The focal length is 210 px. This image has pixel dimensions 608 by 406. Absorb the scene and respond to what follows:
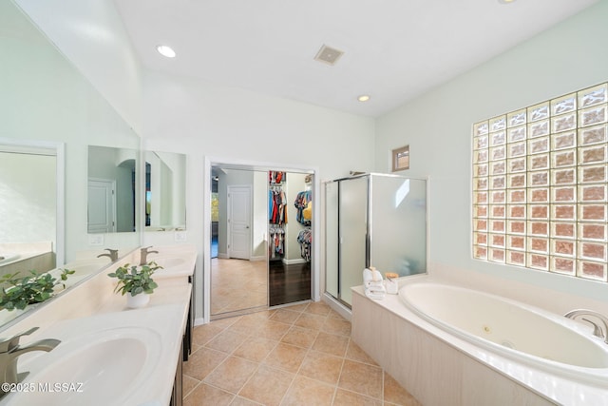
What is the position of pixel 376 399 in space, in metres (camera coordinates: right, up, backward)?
(0.51, -1.37, -1.45)

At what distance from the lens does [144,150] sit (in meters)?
2.17

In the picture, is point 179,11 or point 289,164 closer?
point 179,11

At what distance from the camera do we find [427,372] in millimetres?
1405

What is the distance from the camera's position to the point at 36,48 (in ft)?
2.60

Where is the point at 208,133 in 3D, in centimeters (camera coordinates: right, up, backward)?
(-111, 81, -242)

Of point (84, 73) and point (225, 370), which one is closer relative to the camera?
point (84, 73)

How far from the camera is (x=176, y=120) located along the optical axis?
229 cm

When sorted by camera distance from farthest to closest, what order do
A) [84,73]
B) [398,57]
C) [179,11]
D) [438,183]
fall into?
[438,183], [398,57], [179,11], [84,73]

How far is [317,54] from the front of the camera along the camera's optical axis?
197 cm

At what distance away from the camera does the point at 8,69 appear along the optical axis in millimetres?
688

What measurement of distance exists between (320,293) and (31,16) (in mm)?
3233

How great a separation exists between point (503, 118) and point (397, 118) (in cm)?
123

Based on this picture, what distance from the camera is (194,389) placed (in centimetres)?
151

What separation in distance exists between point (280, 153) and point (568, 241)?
2.79 m

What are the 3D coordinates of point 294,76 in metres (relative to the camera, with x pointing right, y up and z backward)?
(-0.10, 1.41, -2.32)

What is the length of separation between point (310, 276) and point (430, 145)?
2.42m

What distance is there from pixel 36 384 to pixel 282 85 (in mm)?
2758

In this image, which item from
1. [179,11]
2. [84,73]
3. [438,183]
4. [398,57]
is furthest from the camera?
[438,183]

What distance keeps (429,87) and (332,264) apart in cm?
259

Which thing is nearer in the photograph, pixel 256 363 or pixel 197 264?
pixel 256 363

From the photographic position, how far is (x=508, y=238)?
6.37ft

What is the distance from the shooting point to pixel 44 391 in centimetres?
63
